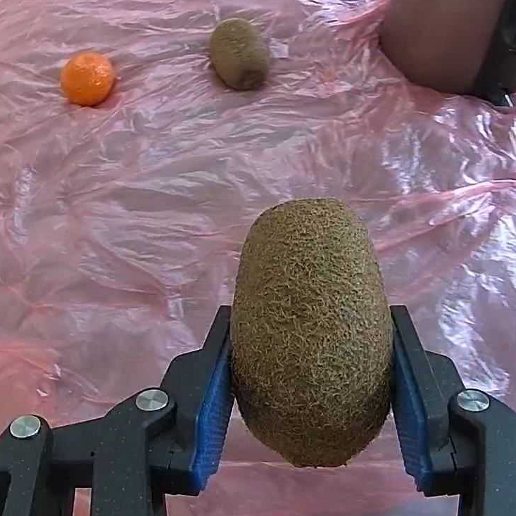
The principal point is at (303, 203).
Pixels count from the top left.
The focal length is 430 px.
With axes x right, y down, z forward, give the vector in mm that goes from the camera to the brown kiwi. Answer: (1, 26, 90)
